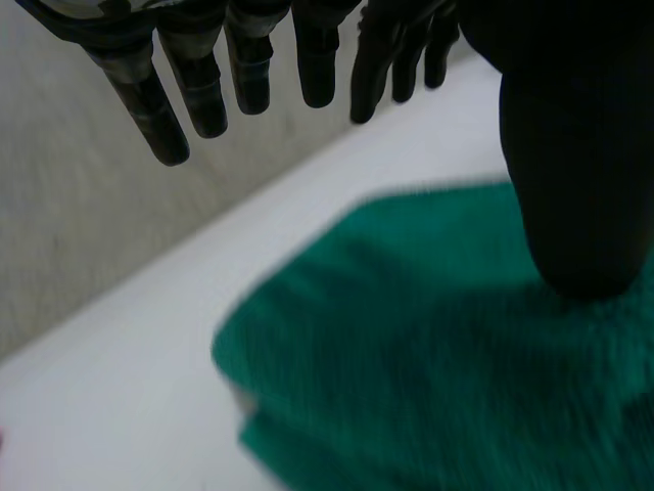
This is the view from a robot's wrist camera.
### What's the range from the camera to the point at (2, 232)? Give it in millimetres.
approximately 552 millimetres

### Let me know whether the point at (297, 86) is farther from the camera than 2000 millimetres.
no

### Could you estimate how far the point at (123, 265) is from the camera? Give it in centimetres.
approximately 63.3 centimetres

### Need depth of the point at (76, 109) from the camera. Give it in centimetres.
approximately 57.1 centimetres

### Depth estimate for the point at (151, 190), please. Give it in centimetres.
approximately 63.7 centimetres

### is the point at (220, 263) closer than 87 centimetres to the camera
yes

